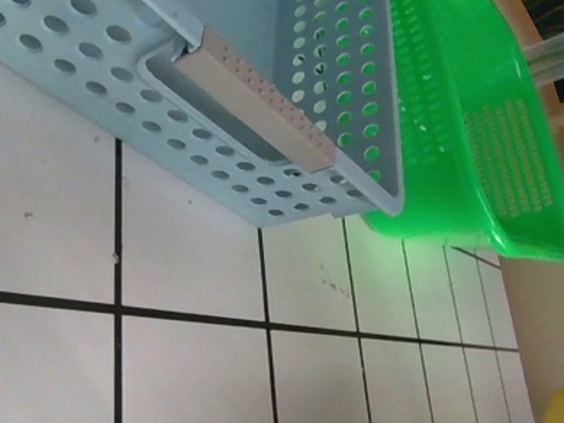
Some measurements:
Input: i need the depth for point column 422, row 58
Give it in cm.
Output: Roughly 37.8 centimetres
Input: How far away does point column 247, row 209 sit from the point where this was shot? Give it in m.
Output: Roughly 0.298 metres
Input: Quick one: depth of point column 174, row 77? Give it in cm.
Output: Roughly 20.5 centimetres
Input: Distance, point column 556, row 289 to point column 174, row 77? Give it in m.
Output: Roughly 0.682 metres
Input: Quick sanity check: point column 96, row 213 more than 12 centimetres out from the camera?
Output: Yes
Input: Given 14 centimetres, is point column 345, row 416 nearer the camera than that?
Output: No
